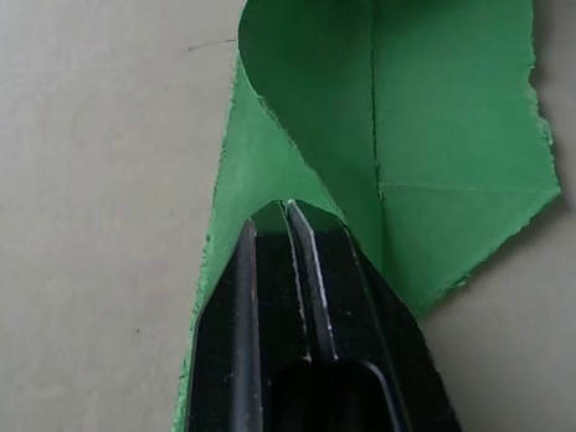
Q1. Checking: how far is point (149, 15) from my camera right now? Answer in a sentence.
A1. Point (149, 15) sits 13.2 centimetres from the camera.

Q2. Please report the distance between the lens and point (66, 180). Answer in a sentence.
A2. The depth of point (66, 180) is 11.2 centimetres.

Q3. Is point (524, 190) less than 7 centimetres out from the lens? (yes/no)
A3. No.

Q4. Work out how far point (559, 209) is from the camera's viewpoint. Answer in a sentence.
A4. In camera coordinates, point (559, 209) has a depth of 10.8 centimetres.

Q5. Estimate the distance between the camera and point (390, 14). Answer in a sentence.
A5. Relative to the camera, point (390, 14) sits at a depth of 13.3 centimetres.

Q6. Compared with point (458, 87), is point (247, 251) closer to the camera? (yes/no)
A6. Yes.

